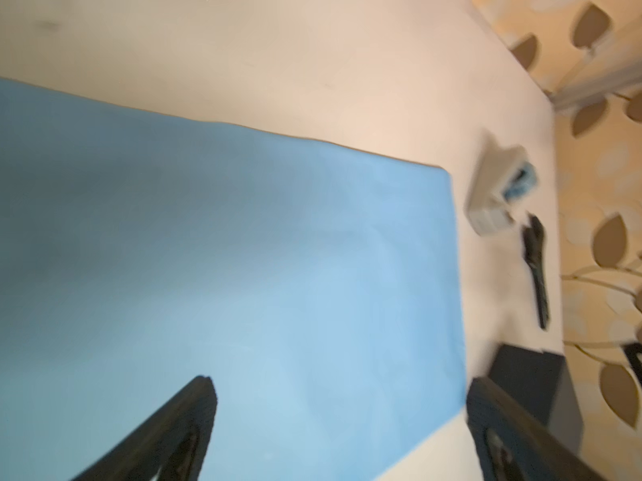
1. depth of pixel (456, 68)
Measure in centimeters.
Around 34.9 centimeters.
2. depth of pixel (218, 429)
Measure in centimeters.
Around 16.6 centimeters.
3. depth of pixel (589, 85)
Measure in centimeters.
Around 55.2 centimeters.
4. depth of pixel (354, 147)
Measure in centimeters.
Around 23.8 centimeters.
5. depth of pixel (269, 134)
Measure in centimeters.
Around 19.5 centimeters.
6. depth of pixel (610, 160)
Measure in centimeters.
Around 54.0 centimeters.
